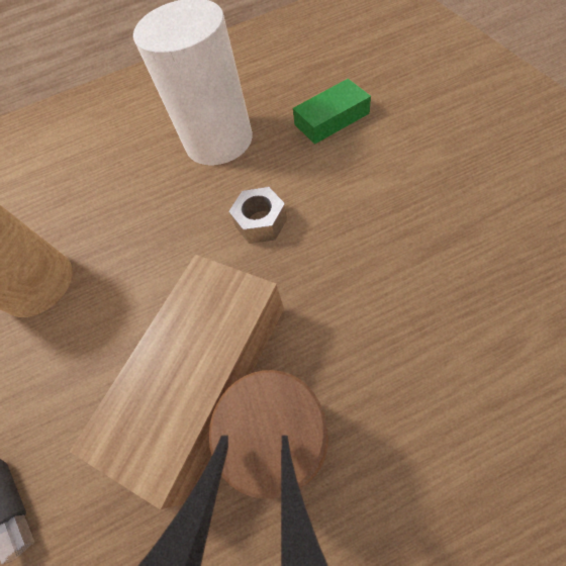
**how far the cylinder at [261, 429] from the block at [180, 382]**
4.8 centimeters or so.

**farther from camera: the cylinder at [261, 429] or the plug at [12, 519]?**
I think the plug.

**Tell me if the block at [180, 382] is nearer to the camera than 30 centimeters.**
yes

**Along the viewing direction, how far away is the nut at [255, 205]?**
That's 24.9 centimeters.

